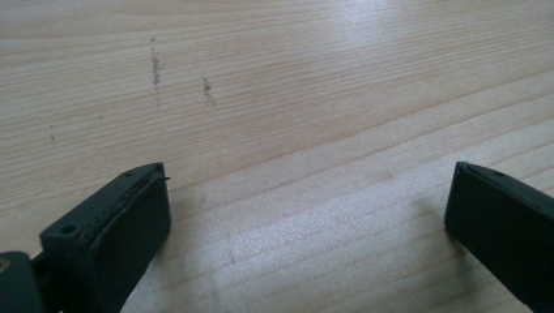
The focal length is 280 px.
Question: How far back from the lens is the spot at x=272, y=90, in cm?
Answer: Around 12.1 centimetres

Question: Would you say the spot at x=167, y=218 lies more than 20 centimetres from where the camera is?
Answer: No

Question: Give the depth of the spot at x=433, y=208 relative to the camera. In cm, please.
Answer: Around 9.9 centimetres

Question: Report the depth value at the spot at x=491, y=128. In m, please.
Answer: Around 0.113 metres

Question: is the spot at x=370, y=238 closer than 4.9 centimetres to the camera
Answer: No

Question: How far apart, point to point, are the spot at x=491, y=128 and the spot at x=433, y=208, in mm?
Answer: Around 45 millimetres

